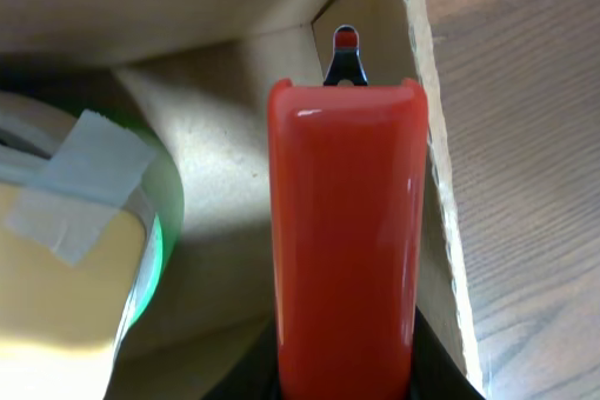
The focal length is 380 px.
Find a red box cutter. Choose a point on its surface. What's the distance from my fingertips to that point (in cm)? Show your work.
Where the fingertips would meet: pixel (334, 324), depth ≈ 9.5 cm
Red box cutter: pixel (347, 131), depth ≈ 5.3 cm
Ahead = object depth − fingertip depth = 5.3 − 9.5 = -4.2 cm
Right of the fingertips ≈ 0.2 cm
Down from the fingertips ≈ -4.2 cm
Straight-line distance = √(ahead² + right² + down²) = √((-4.2)² + 0.2² + (-4.2)²) = 5.9 cm
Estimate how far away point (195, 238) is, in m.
0.178
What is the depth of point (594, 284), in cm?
24.4
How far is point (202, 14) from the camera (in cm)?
11.6
